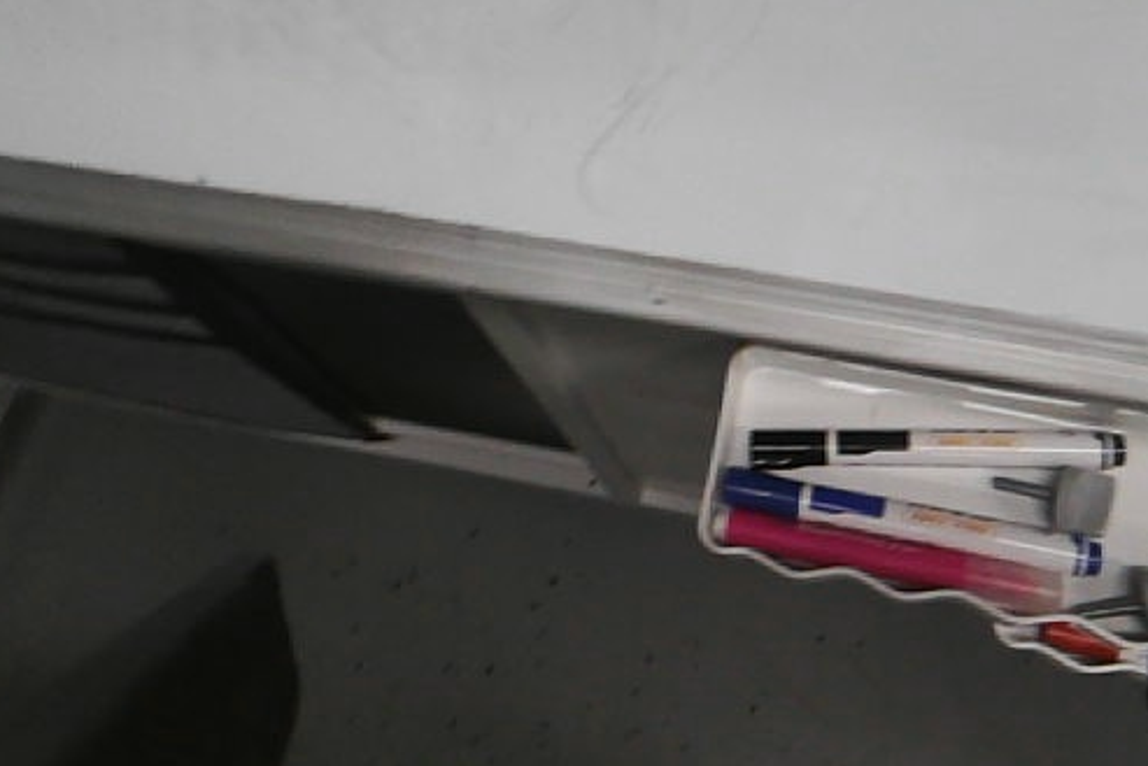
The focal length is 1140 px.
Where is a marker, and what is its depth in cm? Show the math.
Position in the image: (755, 492)
Endpoints: (721, 486), (1103, 560)
Span in pixels = √((1103 - 721)² + (560 - 486)²) = 389 px
Real span ≈ 14.5 cm
Depth = focal length · real span / span in pixels = 1140 · 14.5 / 389 = 42.5 cm
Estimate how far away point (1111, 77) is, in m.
0.26
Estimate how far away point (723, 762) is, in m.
1.04
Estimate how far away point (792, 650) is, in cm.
107.9
